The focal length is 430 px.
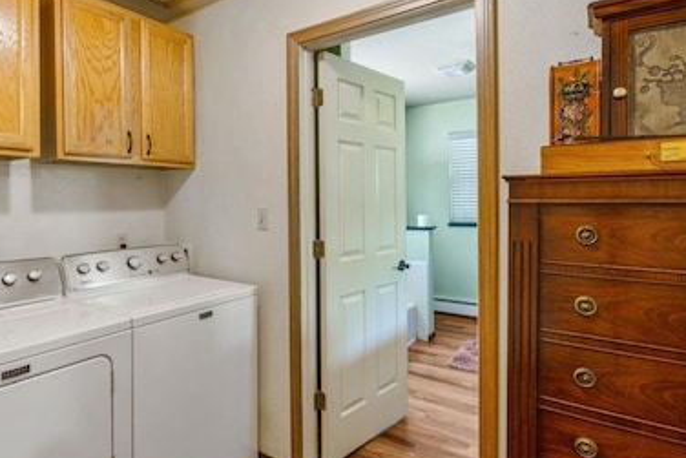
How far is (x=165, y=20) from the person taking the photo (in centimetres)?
246

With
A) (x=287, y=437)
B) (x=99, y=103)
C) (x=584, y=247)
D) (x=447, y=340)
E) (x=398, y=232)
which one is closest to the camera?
(x=584, y=247)

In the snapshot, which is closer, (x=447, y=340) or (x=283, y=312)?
(x=283, y=312)

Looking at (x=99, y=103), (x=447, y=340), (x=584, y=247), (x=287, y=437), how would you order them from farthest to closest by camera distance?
(x=447, y=340)
(x=287, y=437)
(x=99, y=103)
(x=584, y=247)

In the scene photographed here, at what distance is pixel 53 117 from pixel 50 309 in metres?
0.83

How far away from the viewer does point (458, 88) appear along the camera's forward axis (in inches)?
180

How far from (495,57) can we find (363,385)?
1.77 metres

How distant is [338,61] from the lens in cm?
217

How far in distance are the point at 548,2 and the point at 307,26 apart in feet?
3.29

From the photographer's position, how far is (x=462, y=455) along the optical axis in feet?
8.01

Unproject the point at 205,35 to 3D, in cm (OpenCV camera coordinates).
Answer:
(-80, -111, 232)

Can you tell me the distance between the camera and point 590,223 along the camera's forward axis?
46.4 inches

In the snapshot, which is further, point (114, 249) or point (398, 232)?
point (398, 232)

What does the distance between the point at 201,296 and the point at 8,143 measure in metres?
0.99

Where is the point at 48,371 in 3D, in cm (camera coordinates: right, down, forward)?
(-92, 44, 126)

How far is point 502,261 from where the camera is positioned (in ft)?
5.34

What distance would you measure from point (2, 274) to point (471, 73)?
389 centimetres

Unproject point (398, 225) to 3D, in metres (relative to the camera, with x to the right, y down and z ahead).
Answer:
(0.32, -0.03, 2.77)

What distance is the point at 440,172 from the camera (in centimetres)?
531

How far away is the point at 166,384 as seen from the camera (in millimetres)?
1662

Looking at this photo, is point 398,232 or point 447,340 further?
point 447,340

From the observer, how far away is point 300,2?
201cm

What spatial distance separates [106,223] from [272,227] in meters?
0.94
